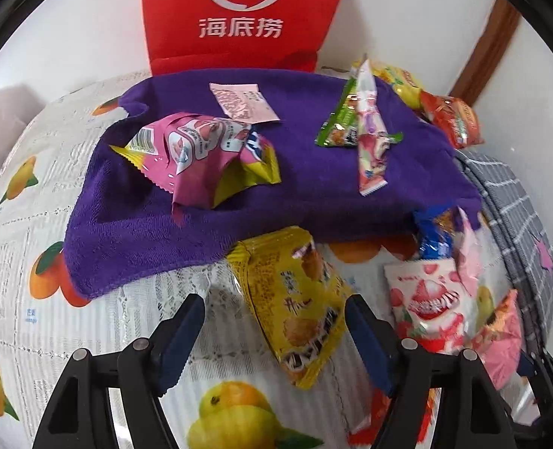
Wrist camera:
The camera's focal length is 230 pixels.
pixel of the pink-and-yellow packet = x=200, y=156
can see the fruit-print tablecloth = yep
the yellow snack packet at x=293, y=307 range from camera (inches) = 4.2
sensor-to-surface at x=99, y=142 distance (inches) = 4.6
